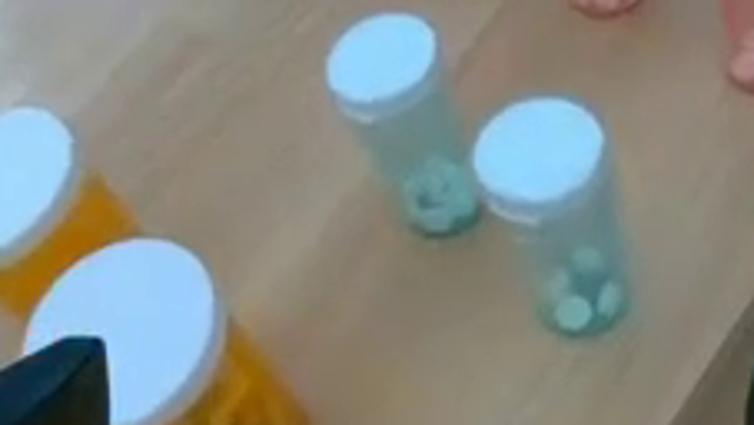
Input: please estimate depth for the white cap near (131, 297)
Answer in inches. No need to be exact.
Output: 9 in.
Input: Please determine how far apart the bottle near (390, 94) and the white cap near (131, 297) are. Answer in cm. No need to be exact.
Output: They're about 7 cm apart.
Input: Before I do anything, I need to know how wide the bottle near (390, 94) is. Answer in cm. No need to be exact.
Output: 2 cm wide.
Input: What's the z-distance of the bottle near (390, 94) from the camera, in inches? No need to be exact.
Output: Roughly 9 in from the viewpoint.
